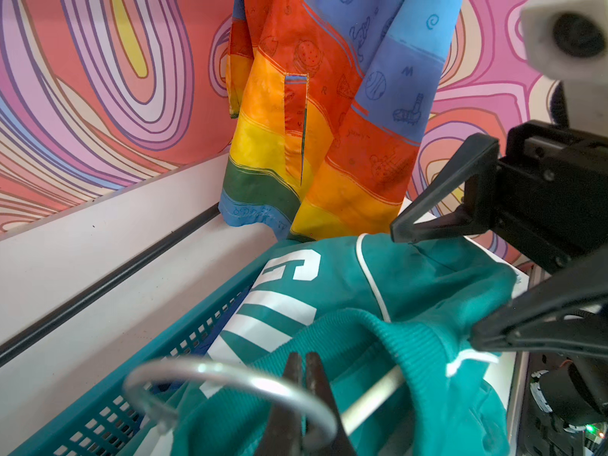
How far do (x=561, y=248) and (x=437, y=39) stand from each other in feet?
0.469

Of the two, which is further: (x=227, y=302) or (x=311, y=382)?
(x=227, y=302)

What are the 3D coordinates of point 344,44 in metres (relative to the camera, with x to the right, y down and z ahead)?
(0.036, -0.153, 0.225)

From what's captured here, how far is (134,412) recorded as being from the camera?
24.2 centimetres

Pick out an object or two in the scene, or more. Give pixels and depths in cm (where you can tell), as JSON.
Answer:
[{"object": "hanger", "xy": [219, 369]}, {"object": "basket", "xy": [187, 339], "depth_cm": 26.6}]

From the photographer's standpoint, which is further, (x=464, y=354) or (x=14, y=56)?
(x=14, y=56)

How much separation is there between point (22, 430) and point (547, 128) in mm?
516

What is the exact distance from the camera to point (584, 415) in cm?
32.4

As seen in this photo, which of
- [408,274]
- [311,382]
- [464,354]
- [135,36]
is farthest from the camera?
[135,36]

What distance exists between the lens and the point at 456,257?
18.6cm

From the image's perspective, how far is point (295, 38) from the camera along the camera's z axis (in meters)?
0.228

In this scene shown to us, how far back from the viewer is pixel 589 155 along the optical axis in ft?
0.409

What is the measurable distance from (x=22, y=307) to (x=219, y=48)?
0.537 metres

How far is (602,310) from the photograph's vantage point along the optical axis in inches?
4.58

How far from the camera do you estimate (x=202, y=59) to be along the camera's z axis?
1.718 ft

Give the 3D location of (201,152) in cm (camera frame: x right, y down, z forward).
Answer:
(-25.6, -17.6, 63.4)

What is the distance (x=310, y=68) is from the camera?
0.243 m

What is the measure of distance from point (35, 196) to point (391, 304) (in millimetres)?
584
